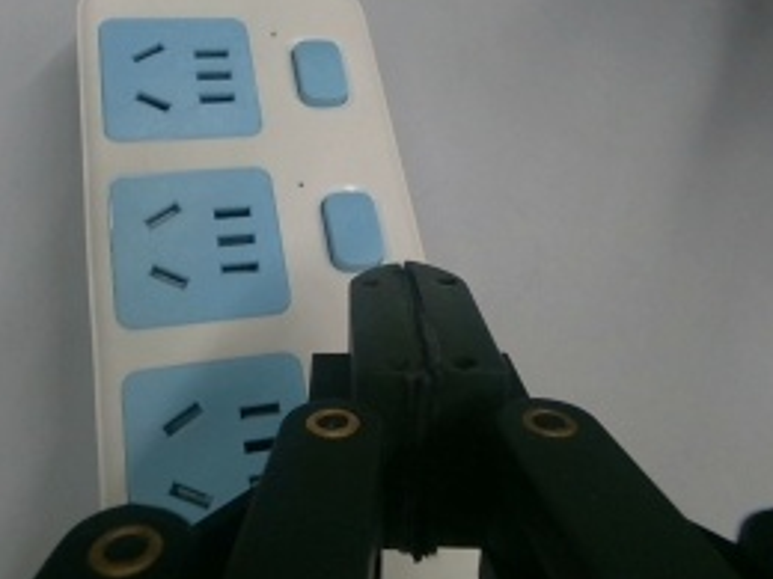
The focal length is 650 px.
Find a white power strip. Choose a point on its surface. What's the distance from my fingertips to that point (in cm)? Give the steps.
Where the fingertips would meet: pixel (397, 319), depth: about 11.4 cm
White power strip: pixel (162, 188), depth: about 13.7 cm
Forward = object depth - fingertip depth = 13.7 - 11.4 = 2.3 cm
Right of the fingertips: about -4.8 cm
Down from the fingertips: about -2.6 cm
Distance = sqrt(forward^2 + right^2 + down^2) = sqrt(2.3^2 + (-4.8)^2 + (-2.6)^2) = 5.9 cm
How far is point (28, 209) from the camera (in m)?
0.160
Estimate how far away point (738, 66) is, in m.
0.229
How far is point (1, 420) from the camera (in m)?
0.142
